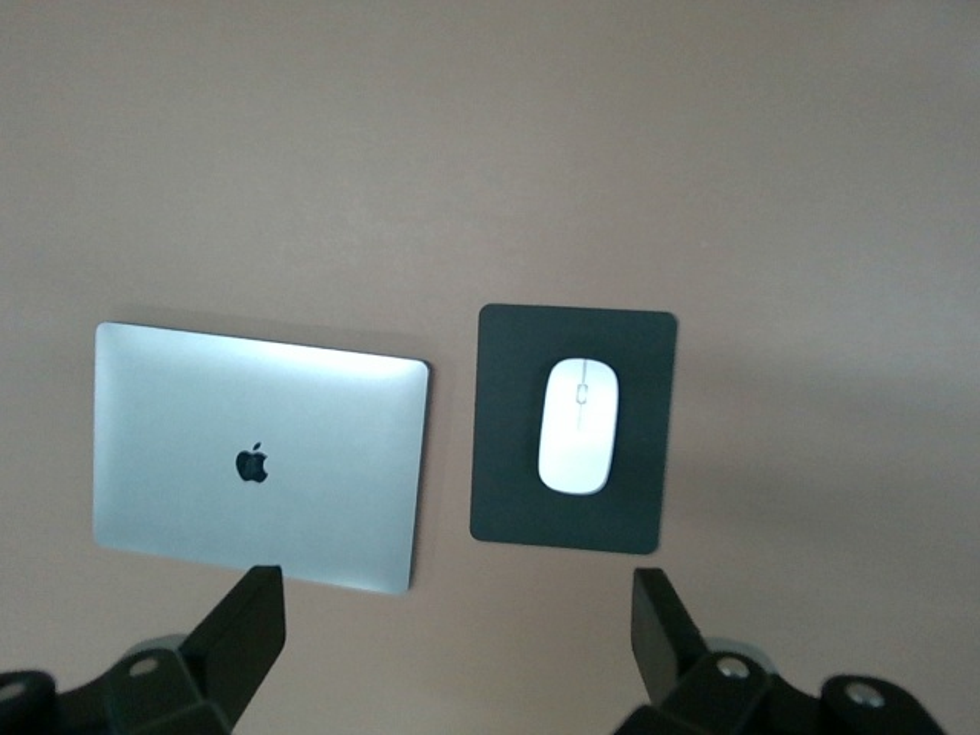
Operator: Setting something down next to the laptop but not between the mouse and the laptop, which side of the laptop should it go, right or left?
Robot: left
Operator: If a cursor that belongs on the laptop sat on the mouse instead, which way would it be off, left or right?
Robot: right
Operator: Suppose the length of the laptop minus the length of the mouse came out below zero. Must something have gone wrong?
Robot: yes
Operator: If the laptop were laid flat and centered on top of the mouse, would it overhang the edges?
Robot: yes
